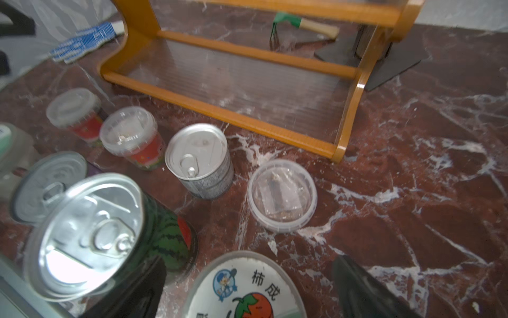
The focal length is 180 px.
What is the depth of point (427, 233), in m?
0.207
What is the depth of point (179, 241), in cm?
17.0
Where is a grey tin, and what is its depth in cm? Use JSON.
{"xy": [197, 154], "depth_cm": 21.7}
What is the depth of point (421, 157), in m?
0.254
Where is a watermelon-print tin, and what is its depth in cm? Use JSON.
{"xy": [90, 241], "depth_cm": 11.8}
